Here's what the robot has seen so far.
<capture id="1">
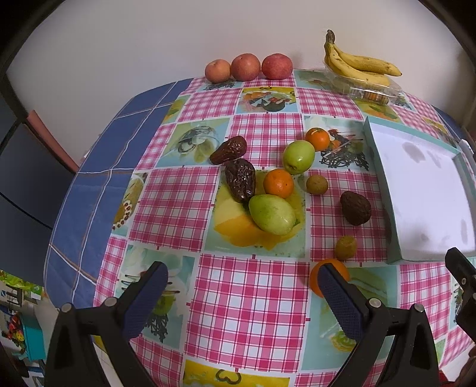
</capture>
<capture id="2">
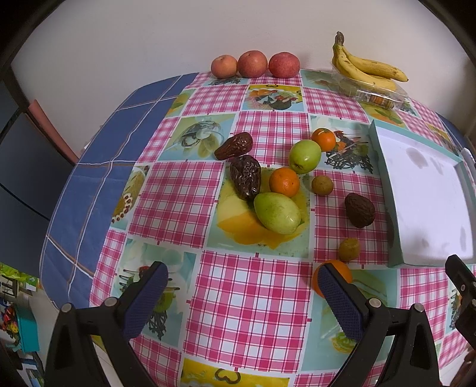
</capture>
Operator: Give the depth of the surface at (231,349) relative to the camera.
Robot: 144 millimeters.
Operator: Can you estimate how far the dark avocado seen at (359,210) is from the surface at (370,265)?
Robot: 66 millimeters.
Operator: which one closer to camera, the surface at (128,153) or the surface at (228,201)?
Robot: The surface at (228,201).
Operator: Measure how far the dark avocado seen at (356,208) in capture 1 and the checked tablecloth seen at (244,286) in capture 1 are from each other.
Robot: 145 millimeters.
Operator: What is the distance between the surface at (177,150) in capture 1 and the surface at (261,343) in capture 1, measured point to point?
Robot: 305 millimeters.
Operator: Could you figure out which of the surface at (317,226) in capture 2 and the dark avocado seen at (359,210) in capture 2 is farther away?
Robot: The surface at (317,226) in capture 2.
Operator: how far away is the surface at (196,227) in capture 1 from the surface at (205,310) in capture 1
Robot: 100 millimeters.
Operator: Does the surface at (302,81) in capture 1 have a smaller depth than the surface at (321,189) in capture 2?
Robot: No.
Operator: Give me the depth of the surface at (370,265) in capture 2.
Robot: 162 millimeters.
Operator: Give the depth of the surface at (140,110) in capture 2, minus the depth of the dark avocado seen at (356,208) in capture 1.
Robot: 215 millimeters.
